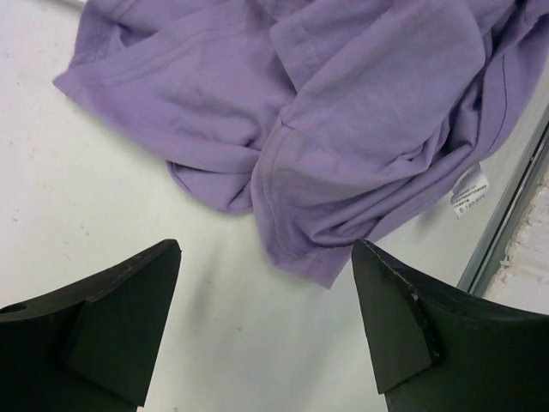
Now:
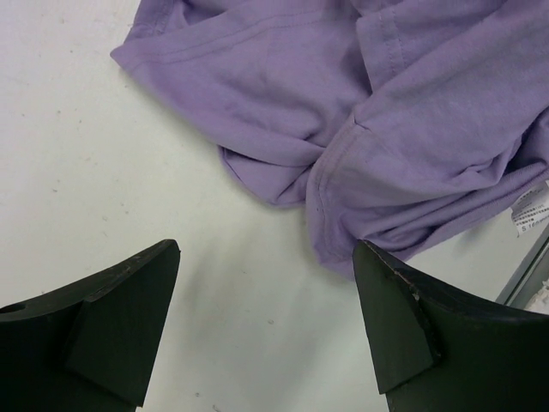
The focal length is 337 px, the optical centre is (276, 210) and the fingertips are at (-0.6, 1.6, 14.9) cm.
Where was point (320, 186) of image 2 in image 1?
[264, 189]
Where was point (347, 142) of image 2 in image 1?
[278, 144]
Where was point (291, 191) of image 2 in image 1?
[241, 198]
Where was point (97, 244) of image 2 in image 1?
[61, 267]
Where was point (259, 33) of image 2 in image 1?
[190, 48]
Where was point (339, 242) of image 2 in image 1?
[294, 242]
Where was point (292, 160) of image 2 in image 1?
[235, 167]
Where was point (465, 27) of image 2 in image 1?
[367, 23]
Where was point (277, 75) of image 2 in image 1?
[210, 87]
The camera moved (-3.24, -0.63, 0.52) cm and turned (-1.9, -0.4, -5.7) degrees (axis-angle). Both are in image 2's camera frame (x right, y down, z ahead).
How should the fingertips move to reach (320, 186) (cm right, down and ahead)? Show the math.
Match in image 1: (264, 189)
Lens distortion: small
With the camera's turn undone = (264, 189) rotated by (1.9, 0.4, 5.7) degrees = (269, 177)
Disparity in x = 269 − 320 = -51 px
Pixels from centre = 269 − 276 = -7 px
Depth = (focal length × move right − pixels from centre × move ahead) / disparity = (337 × (-3.24) − (-7) × 0.52) / (-51) = (-1091.88 − (-3.64)) / (-51) = -1088.24 / (-51) = 21.3 cm
Right of the camera = (x − centre x) × depth / focal length = (320 − 276) × 21.3 / 337 = 2.8 cm
Down from the camera = (y − centre y) × depth / focal length = (186 − 210) × 21.3 / 337 = -1.5 cm
From the fingertips = (right, down, depth) − fingertips = (2.8, -1.5, 21.3) − (-0.6, 1.6, 14.9) = (3.4, -3.1, 6.4) cm
Would the fingertips close on that exact spot? no
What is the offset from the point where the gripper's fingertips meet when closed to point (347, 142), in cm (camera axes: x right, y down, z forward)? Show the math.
Match in image 1: (278, 144)
Lens distortion: small
With the camera's turn undone = (278, 144) rotated by (1.9, 0.4, 5.7) degrees = (288, 133)
Disparity in x = 288 − 347 = -59 px
Pixels from centre = 288 − 276 = 12 px
Depth = (focal length × move right − pixels from centre × move ahead) / disparity = (337 × (-3.24) − 12 × 0.52) / (-59) = (-1091.88 − 6.24) / (-59) = -1098.12 / (-59) = 18.6 cm
Right of the camera = (x − centre x) × depth / focal length = (347 − 276) × 18.6 / 337 = 3.9 cm
Down from the camera = (y − centre y) × depth / focal length = (142 − 210) × 18.6 / 337 = -3.8 cm
From the fingertips = (right, down, depth) − fingertips = (3.9, -3.8, 18.6) − (-0.6, 1.6, 14.9) = (4.5, -5.4, 3.7) cm
Would the fingertips close on that exact spot? no
